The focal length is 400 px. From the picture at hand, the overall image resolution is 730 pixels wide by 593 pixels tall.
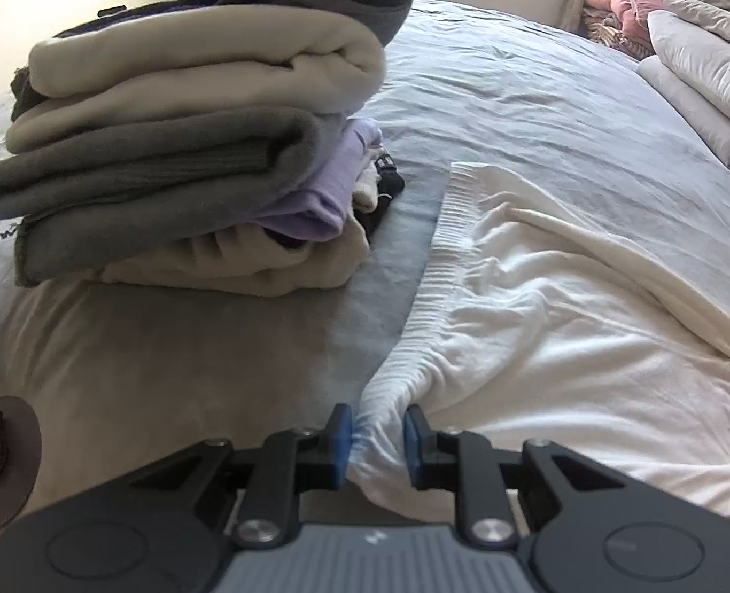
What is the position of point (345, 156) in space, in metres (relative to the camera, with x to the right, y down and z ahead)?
(-0.010, -0.068, 0.185)

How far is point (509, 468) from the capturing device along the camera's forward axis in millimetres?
88

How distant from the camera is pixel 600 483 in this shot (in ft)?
0.231

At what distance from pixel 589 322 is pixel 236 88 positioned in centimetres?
21.1

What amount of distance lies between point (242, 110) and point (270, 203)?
37 millimetres

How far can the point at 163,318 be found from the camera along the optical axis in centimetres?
19.7

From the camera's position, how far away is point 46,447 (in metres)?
0.142

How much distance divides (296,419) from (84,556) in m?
0.126

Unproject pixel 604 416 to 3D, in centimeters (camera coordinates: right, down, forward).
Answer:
(11.9, 5.8, 16.6)

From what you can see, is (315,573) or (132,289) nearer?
(315,573)

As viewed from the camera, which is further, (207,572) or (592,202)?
(592,202)

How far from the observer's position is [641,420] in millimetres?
166

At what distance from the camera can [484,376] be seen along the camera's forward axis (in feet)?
0.571

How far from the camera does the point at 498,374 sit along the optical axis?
7.08 inches

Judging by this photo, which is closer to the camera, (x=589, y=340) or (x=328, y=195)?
(x=328, y=195)

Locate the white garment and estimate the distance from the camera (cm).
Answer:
(567,355), 18.5 cm

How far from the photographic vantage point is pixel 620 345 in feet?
0.621

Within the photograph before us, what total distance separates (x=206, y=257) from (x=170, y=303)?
0.049m

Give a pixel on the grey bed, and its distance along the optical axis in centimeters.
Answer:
(514, 104), 42.9 centimeters
